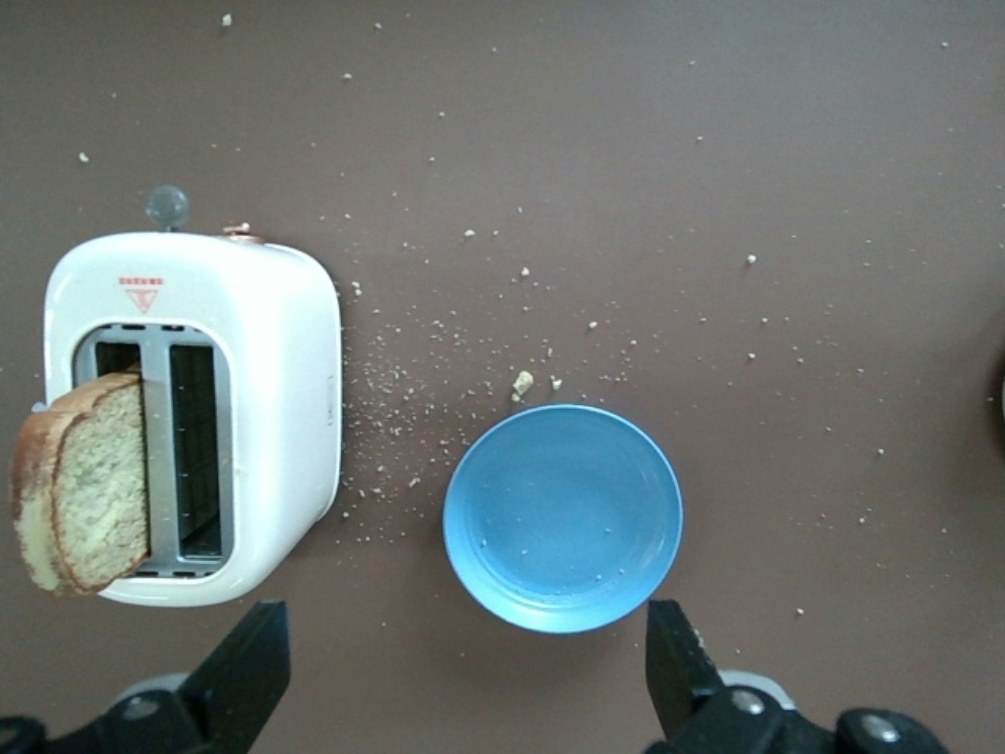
the toaster near (228, 325) depth (from camera) - 334 mm
the blue plate near (562, 511) span across - 195 mm
more remote of the toast slice near (79, 470) and the blue plate near (562, 511) - The blue plate
